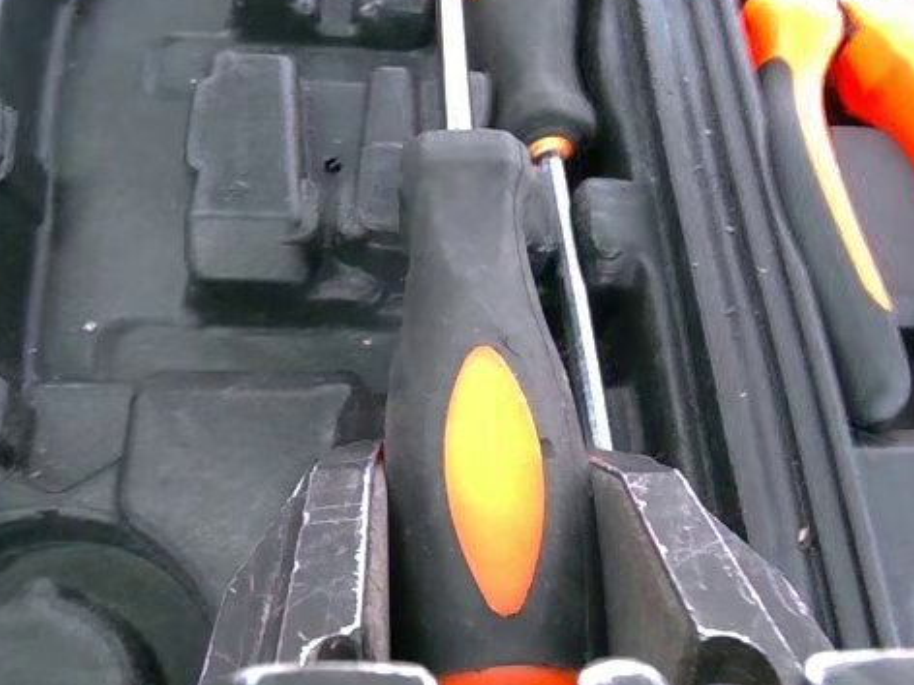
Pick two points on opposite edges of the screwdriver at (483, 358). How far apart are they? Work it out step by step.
Real span ≈ 1.9 cm
Endpoints: (395, 362), (558, 355)
Span in pixels = √((558 - 395)² + (362 - 355)²) = 163 px
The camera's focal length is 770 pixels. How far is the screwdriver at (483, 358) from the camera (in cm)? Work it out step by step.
Distance = focal length · real span / span in pixels = 770 · 1.9 / 163 = 9.0 cm
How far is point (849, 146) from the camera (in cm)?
15.5
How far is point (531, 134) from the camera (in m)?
0.147
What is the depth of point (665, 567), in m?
0.069
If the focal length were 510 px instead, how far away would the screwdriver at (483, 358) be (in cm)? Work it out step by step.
Distance = focal length · real span / span in pixels = 510 · 1.9 / 163 = 5.9 cm
